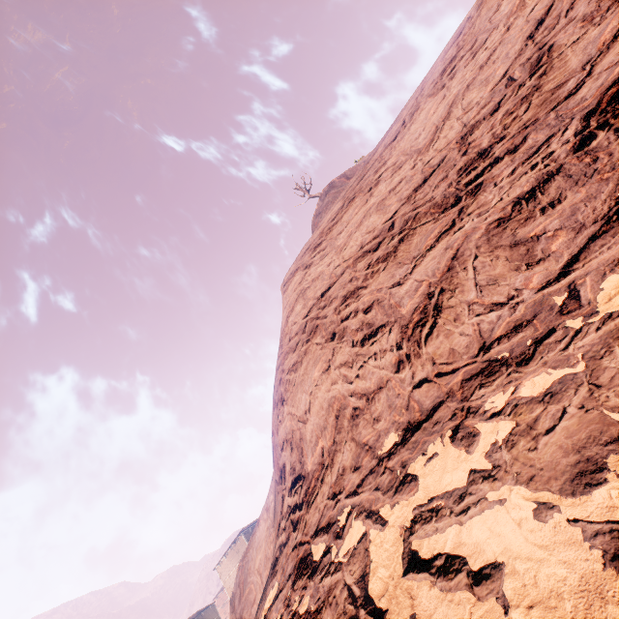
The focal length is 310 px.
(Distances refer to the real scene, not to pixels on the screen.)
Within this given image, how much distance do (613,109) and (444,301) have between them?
236 centimetres

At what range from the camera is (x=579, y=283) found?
2.36 m

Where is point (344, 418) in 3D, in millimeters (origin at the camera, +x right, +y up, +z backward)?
(535, -1649, -4691)

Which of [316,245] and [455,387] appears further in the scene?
[316,245]

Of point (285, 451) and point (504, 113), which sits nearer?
point (504, 113)

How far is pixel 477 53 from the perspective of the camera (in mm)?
7082

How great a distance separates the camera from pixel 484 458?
2043mm

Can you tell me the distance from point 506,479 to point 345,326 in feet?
12.9

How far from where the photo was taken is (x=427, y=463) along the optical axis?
8.51 ft

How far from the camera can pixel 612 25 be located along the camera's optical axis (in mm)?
3744

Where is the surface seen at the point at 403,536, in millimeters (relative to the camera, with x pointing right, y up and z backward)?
(691, -1663, -2270)

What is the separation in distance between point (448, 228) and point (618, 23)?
2872 mm

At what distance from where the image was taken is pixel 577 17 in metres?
4.48

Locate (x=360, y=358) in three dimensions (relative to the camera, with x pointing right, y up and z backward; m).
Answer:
(0.80, -0.77, -4.87)

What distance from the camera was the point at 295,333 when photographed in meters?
8.01

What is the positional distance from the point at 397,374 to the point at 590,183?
269cm

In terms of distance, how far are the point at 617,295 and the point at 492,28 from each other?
320 inches

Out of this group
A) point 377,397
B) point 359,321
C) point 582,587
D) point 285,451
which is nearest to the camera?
point 582,587

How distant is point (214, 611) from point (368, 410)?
3040 inches

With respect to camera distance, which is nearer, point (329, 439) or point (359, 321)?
point (329, 439)

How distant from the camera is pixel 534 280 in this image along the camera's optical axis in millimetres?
2832

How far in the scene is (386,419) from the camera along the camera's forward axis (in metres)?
3.76

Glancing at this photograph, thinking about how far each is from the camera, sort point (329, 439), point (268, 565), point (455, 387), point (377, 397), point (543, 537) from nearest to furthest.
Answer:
point (543, 537) → point (455, 387) → point (377, 397) → point (329, 439) → point (268, 565)
